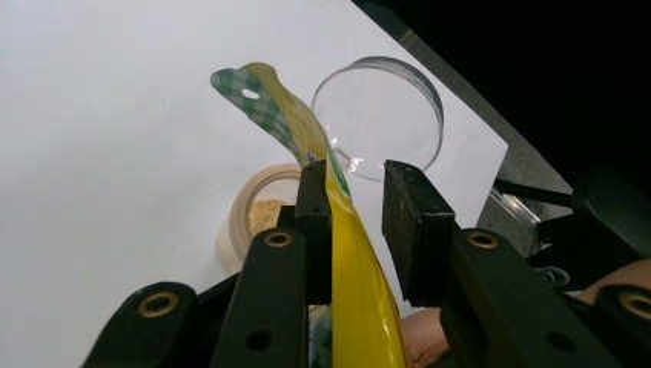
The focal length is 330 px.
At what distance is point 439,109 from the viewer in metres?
0.17

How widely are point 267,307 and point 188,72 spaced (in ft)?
1.04

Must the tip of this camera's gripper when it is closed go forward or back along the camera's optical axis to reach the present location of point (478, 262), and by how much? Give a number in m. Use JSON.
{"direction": "back", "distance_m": 0.044}

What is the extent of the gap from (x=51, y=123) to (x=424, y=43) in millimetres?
1347

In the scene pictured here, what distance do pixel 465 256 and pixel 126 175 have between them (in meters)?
0.28

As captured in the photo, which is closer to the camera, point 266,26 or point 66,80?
point 66,80

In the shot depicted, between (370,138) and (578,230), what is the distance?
30.8 cm

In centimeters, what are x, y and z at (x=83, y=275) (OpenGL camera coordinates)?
(-17.3, -6.5, -23.6)

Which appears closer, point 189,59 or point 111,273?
point 111,273

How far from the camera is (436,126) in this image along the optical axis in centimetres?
18.0

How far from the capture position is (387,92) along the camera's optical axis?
18.5cm

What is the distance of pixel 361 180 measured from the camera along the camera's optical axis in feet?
1.16

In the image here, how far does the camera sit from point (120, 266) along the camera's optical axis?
0.25m

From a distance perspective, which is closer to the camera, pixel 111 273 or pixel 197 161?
pixel 111 273

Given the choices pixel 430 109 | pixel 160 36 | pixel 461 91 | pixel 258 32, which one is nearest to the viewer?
pixel 430 109

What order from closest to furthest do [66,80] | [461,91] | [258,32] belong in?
[66,80]
[258,32]
[461,91]

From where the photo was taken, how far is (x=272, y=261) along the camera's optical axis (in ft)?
0.22

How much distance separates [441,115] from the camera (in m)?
0.18

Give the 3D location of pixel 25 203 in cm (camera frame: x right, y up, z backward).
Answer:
(-21.5, -1.3, -23.7)

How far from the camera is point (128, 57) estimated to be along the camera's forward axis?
0.30 m

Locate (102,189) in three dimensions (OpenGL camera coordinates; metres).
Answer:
(-0.175, -0.004, -0.259)

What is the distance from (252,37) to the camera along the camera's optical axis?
363 millimetres

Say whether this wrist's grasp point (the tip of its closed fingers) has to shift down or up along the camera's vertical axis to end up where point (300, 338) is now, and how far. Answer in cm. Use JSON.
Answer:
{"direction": "down", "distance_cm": 2.1}

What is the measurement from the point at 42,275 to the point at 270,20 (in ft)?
1.06

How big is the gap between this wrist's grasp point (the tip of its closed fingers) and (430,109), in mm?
89

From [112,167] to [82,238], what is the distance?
5.9cm

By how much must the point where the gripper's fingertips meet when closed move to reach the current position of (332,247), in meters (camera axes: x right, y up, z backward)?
(-0.008, -0.013, 0.030)
